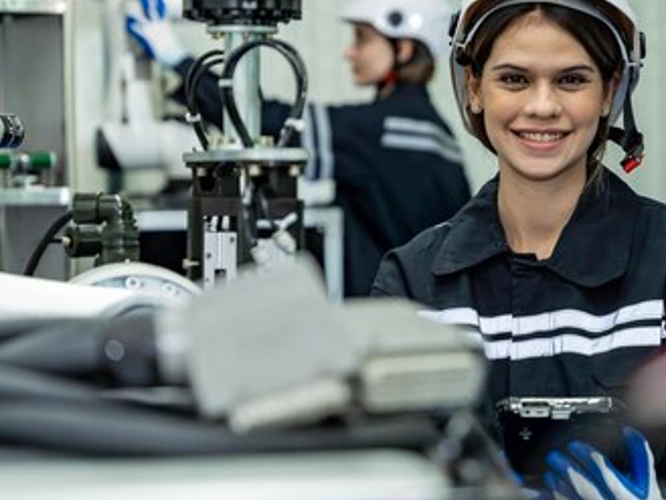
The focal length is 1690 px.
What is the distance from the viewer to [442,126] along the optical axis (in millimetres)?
5005

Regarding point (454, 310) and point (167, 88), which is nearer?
point (454, 310)

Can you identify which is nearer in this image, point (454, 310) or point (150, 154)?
point (454, 310)

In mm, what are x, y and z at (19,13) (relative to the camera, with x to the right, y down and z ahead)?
(-931, -704, 5040)

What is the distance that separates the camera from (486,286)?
87.5 inches

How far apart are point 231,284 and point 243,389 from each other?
7 cm

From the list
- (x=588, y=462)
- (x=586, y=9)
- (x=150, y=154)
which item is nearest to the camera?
(x=588, y=462)

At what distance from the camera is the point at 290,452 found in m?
1.02

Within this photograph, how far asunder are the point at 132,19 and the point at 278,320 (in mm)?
4051

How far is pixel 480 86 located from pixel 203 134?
1.36 ft

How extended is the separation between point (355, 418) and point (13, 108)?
14.0ft

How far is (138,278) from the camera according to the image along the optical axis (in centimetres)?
188

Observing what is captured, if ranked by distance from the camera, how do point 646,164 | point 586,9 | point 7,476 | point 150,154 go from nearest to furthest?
point 7,476 < point 586,9 < point 150,154 < point 646,164

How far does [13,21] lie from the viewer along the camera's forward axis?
5.19 meters

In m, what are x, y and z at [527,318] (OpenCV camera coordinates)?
(0.25, 0.09, 2.17)

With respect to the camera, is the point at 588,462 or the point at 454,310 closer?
the point at 588,462

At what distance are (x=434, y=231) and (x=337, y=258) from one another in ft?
8.30

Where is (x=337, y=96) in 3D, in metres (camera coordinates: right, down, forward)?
(0.02, -0.58, 6.40)

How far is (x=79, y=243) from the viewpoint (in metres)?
2.58

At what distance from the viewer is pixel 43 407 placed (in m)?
1.04

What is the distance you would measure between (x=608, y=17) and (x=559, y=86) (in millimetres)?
112

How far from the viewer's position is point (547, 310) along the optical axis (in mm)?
2170

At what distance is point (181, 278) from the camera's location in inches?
77.4
